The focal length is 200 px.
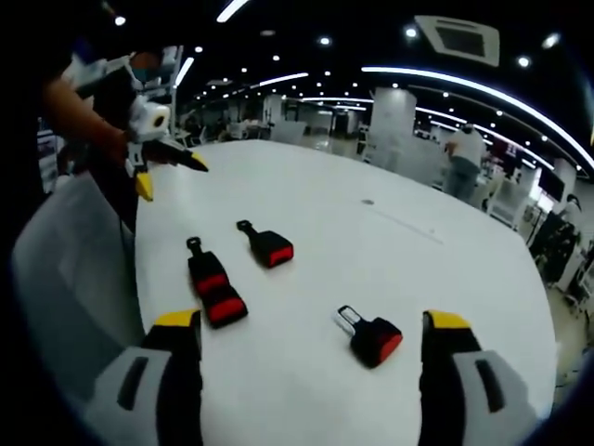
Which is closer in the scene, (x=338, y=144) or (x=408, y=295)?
(x=408, y=295)

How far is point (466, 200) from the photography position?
6.057 ft

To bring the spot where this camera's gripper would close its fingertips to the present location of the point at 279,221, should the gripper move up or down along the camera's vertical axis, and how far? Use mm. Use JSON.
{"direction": "up", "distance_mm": 75}

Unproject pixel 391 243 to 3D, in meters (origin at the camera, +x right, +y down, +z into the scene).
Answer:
(0.185, 0.034, 0.380)

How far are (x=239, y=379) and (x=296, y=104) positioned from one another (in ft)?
21.635

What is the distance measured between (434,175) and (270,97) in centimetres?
584.4

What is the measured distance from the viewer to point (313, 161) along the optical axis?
3.326ft

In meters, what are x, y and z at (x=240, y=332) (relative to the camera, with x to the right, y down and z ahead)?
(-0.072, 0.121, 0.195)

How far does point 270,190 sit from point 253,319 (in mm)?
434

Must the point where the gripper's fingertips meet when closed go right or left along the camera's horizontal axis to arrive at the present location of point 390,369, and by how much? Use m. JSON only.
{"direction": "right", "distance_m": 0.093}

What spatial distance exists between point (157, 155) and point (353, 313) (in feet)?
1.381

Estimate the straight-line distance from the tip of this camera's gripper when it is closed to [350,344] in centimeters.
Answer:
11.0

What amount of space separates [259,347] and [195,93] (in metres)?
6.525

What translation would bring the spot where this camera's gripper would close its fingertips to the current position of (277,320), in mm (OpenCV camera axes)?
(-35, 50, 91)

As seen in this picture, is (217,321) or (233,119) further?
(233,119)

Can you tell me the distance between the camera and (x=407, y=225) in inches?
18.17

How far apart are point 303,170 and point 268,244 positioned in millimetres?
593

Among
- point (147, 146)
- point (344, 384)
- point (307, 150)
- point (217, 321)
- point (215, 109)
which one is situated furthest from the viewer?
point (215, 109)

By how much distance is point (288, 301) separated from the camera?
0.799ft

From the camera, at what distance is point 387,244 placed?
0.376m

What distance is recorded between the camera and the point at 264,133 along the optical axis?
5.095 metres

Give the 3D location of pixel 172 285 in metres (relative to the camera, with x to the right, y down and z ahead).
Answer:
(-0.194, 0.086, 0.234)

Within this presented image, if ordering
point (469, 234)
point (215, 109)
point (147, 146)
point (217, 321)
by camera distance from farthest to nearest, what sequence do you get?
point (215, 109)
point (469, 234)
point (147, 146)
point (217, 321)

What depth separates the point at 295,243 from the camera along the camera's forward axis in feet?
1.171

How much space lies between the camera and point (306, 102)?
529.4 centimetres

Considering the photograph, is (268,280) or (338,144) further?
(338,144)

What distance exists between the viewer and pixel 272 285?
265 millimetres
